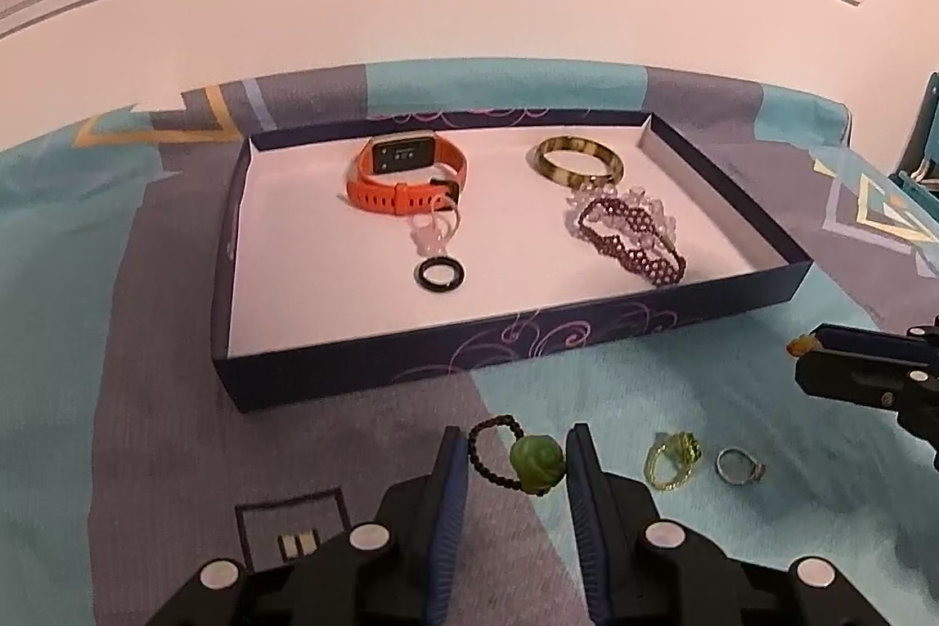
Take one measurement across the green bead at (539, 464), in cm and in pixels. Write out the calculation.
Actual size ≈ 1.4 cm
Opposite edges: (526, 436), (551, 488)
Size in the image = √((551 - 526)² + (488 - 436)²) = 58 px
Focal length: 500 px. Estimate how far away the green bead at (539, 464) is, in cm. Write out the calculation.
Depth = focal length · actual size / size in the image = 500 · 1.4 / 58 = 12.1 cm
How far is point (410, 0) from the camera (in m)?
0.323
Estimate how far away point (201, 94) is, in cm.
29.2
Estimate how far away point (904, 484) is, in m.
0.183
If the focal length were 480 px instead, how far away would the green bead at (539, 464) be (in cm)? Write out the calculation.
Depth = focal length · actual size / size in the image = 480 · 1.4 / 58 = 11.6 cm
